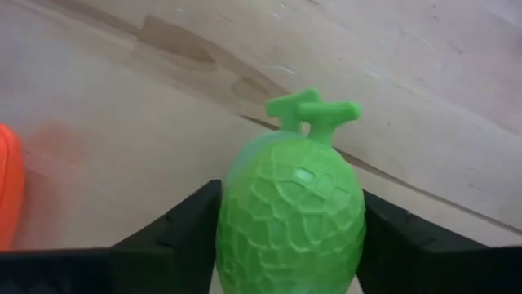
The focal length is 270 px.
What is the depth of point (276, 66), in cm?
11.2
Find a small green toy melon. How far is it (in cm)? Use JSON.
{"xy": [292, 229], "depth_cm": 7.0}
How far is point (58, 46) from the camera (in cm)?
10.4
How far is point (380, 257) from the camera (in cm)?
7.5
